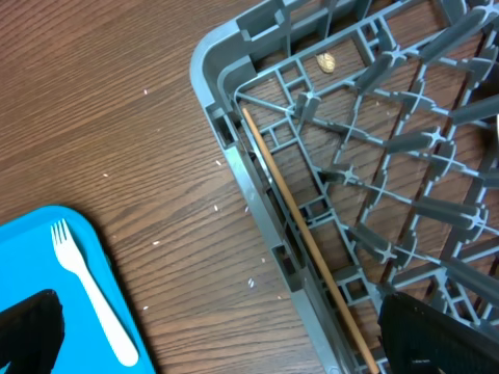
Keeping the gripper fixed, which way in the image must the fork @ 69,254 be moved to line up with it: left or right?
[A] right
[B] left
A

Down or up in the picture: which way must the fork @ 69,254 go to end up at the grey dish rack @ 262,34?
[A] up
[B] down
A

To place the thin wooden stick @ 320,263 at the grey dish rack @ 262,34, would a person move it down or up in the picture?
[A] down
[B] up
B

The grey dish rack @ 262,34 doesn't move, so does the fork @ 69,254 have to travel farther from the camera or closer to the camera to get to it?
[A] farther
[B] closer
B

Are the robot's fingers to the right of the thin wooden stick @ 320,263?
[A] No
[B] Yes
A

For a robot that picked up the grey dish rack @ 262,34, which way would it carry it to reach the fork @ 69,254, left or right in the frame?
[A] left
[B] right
A

